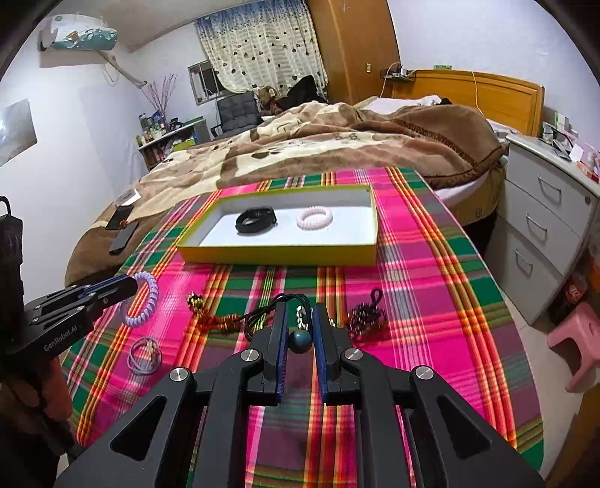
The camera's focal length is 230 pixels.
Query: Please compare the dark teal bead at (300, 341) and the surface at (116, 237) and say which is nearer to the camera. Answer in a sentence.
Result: It's the dark teal bead at (300, 341).
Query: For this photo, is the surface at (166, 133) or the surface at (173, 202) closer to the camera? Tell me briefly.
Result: The surface at (173, 202), by the look of it.
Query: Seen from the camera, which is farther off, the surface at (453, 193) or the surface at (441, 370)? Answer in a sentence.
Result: It's the surface at (453, 193).
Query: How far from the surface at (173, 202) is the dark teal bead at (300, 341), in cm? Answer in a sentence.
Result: I'd say 79.1 centimeters.
